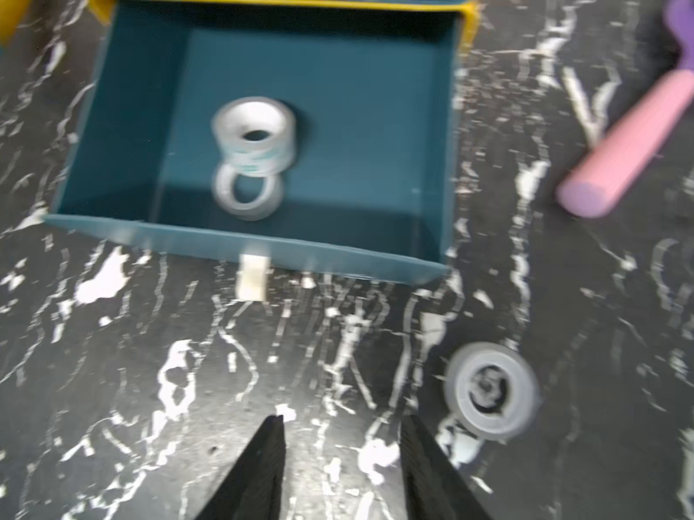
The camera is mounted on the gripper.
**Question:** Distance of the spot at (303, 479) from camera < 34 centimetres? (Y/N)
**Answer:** Y.

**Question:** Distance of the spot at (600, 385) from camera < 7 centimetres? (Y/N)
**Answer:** N.

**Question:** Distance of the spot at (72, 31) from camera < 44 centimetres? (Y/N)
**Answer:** Y.

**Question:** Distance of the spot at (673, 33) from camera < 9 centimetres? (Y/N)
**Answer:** N.

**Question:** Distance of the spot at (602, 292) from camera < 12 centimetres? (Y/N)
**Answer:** N.

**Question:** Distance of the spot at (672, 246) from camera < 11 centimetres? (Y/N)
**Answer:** N.

